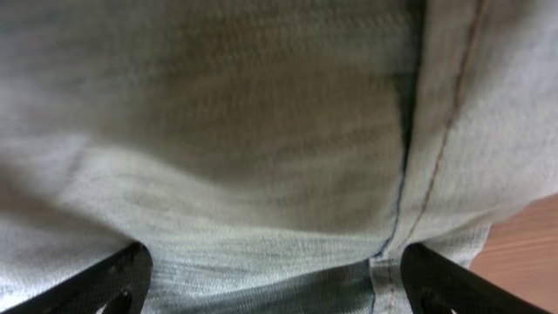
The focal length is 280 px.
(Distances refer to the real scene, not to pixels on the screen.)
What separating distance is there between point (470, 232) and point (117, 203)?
0.366 feet

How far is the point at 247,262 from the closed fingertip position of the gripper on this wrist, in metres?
0.010

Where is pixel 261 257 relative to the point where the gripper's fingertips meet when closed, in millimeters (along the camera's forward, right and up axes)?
(-2, -5, 1)

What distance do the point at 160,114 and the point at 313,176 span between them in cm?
4.0

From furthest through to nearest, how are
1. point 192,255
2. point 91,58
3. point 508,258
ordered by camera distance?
point 508,258
point 192,255
point 91,58

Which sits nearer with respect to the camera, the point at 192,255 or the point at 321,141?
the point at 321,141

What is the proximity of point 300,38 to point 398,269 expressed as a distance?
89 millimetres

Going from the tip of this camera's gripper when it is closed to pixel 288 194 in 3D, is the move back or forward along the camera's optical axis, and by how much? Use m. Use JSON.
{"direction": "back", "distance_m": 0.018}

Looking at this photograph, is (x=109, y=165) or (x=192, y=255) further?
(x=192, y=255)

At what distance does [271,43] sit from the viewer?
0.056m

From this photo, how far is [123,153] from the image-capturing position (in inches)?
2.68

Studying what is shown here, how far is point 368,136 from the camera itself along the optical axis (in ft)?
0.222

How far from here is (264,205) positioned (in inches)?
3.08

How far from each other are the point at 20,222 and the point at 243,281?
2.71 inches

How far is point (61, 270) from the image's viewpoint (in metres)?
0.089

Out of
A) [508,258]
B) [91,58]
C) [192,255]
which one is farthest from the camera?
[508,258]

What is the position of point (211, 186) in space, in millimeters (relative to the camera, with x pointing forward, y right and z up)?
(74, -17, -8)

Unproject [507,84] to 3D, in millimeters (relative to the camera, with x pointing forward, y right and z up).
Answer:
(62, 51, 16)

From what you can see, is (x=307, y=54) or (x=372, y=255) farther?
(x=372, y=255)

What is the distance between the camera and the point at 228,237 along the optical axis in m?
0.087

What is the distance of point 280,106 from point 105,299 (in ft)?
0.214

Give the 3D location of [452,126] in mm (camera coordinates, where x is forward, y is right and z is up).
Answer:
(67, 42, 7)

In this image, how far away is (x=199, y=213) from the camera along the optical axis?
80 millimetres

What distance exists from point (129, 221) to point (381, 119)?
0.075 m

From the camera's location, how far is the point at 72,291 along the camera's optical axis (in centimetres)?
6.1

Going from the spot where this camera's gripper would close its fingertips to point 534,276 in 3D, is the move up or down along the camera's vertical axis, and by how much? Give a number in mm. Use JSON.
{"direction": "down", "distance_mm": 18}

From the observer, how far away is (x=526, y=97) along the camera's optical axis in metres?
0.065
